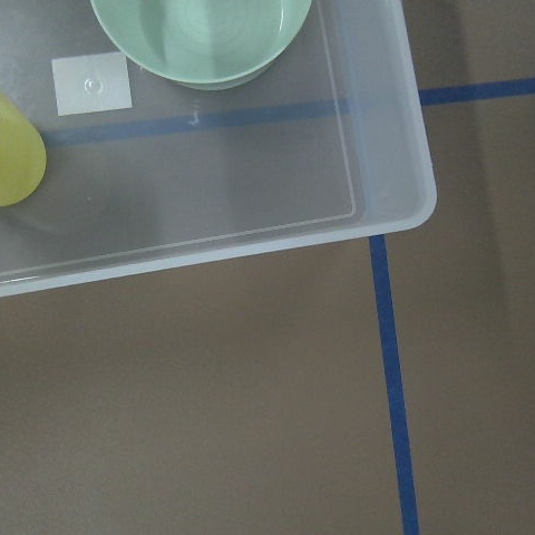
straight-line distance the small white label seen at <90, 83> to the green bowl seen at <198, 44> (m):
0.069
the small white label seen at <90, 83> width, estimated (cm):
4.4
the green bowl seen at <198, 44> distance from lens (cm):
31.2
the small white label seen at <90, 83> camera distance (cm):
31.2
